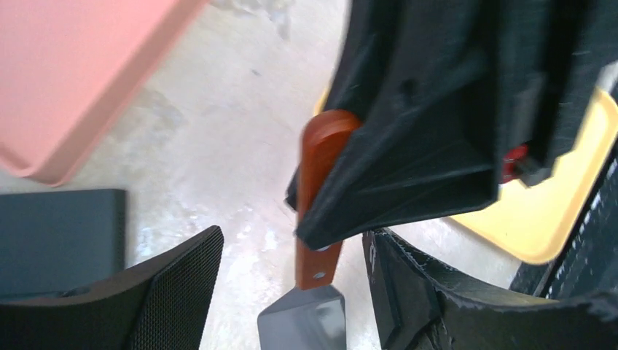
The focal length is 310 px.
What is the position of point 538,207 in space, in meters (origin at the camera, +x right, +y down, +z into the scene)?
(0.252, 0.033, 0.348)

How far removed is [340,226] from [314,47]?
1.000 feet

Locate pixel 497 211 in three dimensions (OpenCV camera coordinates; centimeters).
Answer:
(20.4, 3.7, 34.6)

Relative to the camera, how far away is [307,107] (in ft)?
1.180

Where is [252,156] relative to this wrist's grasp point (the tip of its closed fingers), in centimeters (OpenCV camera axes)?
(-6.1, -4.8, 20.2)

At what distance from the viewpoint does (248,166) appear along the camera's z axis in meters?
0.349

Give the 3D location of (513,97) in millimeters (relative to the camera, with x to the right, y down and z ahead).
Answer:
(52, -21, 81)

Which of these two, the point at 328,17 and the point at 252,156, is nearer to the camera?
the point at 252,156

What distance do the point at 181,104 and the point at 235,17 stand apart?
12.4 cm

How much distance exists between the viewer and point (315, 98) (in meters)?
0.362

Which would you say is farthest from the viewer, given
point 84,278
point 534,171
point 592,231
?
point 592,231

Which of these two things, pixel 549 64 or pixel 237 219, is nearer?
pixel 549 64

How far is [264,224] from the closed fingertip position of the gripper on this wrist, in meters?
0.200

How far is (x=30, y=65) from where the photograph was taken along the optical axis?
34.5 centimetres

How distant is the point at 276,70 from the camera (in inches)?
14.38

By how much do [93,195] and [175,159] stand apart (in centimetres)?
8.6

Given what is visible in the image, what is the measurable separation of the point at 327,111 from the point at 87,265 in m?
0.321

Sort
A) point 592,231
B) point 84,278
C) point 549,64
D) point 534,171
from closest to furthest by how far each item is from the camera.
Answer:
point 549,64 < point 534,171 < point 84,278 < point 592,231

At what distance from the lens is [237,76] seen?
363mm

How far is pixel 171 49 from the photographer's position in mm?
365

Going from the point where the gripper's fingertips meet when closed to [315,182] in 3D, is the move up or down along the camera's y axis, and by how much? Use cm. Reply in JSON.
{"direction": "up", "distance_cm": 2.2}

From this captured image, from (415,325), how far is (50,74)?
0.439m

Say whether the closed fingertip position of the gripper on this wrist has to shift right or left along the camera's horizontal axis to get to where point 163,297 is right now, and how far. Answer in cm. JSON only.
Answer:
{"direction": "left", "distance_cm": 3.6}

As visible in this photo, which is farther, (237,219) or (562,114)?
(237,219)

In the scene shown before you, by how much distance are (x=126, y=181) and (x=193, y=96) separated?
0.395 ft

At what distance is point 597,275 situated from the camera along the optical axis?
13.29 inches

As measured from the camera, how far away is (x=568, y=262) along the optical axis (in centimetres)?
34.1
